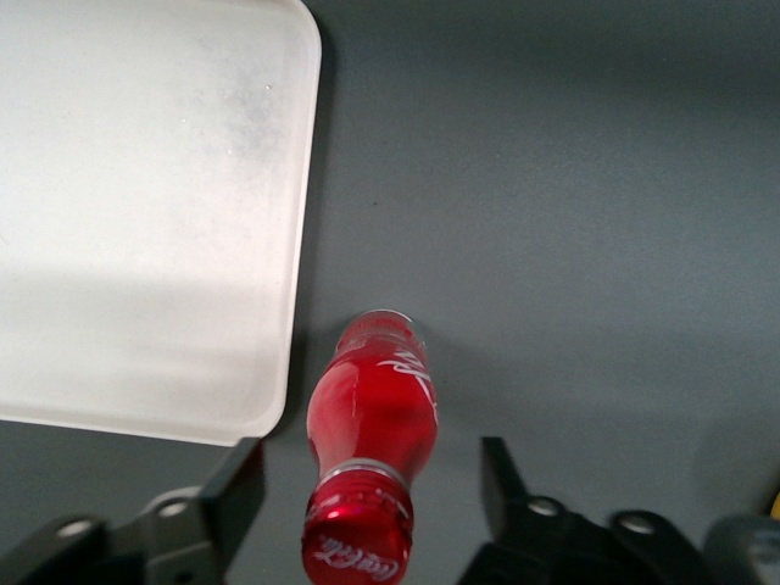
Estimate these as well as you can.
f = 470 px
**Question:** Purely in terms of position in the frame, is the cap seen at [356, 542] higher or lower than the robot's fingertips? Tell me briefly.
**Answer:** In the frame, the cap seen at [356, 542] appears lower than the robot's fingertips.

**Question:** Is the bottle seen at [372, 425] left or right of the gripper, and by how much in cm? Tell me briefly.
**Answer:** Probably 0.2 centimetres right.

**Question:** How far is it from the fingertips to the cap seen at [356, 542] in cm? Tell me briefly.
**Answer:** roughly 4.5 centimetres

